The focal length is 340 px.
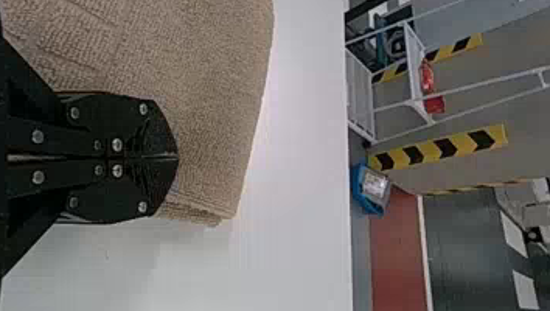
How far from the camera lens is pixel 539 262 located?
301.22 inches

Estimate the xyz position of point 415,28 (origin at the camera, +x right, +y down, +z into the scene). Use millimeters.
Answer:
(949, -855, 2227)

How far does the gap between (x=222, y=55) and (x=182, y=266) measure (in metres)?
0.14

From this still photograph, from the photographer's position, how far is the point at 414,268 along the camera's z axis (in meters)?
2.45

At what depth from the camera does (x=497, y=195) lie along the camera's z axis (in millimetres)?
5465

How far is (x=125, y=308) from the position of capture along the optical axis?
0.600ft

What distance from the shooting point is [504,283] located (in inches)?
175.61

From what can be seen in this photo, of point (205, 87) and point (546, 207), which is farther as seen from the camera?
point (546, 207)

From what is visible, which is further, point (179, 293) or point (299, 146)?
point (299, 146)

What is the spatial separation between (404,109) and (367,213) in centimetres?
70.6

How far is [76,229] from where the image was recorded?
0.561ft

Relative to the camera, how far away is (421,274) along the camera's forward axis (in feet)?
8.32

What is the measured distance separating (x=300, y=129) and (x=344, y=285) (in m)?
0.16

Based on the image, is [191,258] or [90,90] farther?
[191,258]

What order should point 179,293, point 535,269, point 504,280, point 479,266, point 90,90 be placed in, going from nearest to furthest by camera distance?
point 90,90
point 179,293
point 479,266
point 504,280
point 535,269

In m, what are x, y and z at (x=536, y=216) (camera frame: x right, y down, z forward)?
(5.267, 1.237, 6.503)

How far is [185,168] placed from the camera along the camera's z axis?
7.92 inches

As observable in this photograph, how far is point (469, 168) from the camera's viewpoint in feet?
6.74

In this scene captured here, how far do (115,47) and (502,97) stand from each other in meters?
2.06

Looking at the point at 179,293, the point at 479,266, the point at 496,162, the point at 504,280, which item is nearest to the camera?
the point at 179,293

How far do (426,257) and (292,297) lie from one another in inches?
108.21

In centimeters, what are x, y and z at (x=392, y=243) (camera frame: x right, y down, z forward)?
(81.0, 60.6, 228.8)

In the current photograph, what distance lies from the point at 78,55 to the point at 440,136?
204.1cm
